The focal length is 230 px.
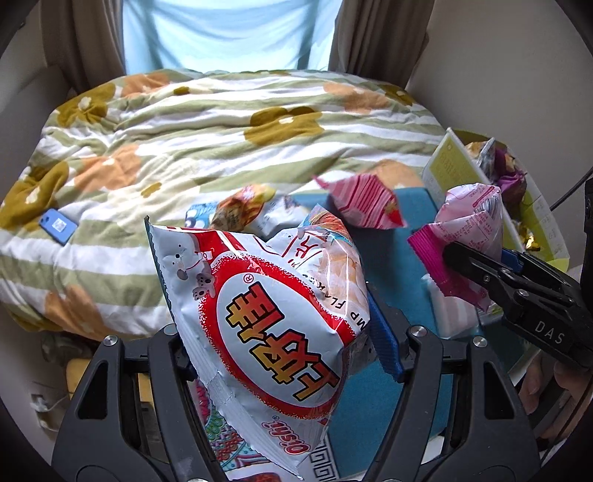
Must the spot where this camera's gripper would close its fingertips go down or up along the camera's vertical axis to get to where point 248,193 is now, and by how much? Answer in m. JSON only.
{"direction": "up", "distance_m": 0.070}

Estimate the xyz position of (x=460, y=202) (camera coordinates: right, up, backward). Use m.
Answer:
(0.108, 0.017, -0.121)

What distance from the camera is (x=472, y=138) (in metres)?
0.305

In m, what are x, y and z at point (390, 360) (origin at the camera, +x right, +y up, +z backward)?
(0.036, -0.051, -0.071)

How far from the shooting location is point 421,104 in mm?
1097

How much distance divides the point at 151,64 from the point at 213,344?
5.016 feet

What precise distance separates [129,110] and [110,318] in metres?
0.775

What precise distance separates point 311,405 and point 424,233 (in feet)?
0.390

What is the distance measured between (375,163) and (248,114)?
1.469 feet

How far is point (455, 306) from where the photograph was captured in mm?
228

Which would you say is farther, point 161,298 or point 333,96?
point 333,96

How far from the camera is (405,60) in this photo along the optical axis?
102.3 cm

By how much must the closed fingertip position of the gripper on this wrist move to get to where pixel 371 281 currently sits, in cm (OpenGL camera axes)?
(9.5, -3.3, -14.1)

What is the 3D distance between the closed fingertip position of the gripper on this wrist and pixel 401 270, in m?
0.211

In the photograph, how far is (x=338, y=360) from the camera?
0.212ft

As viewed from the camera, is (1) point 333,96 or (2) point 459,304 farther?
(1) point 333,96

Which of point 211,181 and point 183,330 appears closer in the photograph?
point 183,330

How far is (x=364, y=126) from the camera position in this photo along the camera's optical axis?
0.751 meters

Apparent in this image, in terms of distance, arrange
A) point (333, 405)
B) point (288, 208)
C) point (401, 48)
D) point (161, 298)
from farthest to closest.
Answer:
point (401, 48)
point (161, 298)
point (288, 208)
point (333, 405)

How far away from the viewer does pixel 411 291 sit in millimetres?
267

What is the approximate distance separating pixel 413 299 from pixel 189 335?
11.03 inches

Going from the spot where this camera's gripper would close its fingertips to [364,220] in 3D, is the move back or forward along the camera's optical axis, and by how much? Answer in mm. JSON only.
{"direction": "forward", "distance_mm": 127}

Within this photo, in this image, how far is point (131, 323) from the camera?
1.235ft

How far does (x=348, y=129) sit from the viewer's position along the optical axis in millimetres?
719

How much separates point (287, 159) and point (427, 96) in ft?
3.631

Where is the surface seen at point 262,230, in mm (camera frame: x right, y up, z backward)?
(-33, -2, -219)

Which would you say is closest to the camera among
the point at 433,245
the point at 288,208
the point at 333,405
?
the point at 333,405
